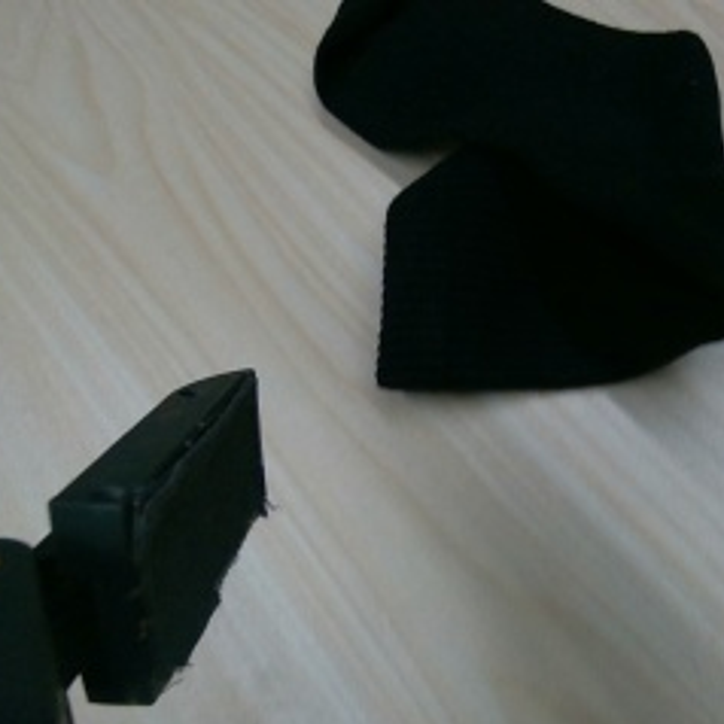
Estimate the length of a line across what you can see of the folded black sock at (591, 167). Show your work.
True span ≈ 10.4 cm
Endpoints: (388, 211), (722, 139)
Span in pixels = √((722 − 388)² + (211 − 139)²) = 342 px
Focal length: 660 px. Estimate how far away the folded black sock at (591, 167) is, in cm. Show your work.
Distance from the camera = focal length × true span / span in pixels = 660 × 10.4 / 342 = 20.1 cm
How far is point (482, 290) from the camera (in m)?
0.19
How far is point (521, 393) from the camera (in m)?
0.18
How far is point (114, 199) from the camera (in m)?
0.22
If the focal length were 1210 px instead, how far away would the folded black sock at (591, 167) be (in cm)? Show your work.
Distance from the camera = focal length × true span / span in pixels = 1210 × 10.4 / 342 = 36.8 cm
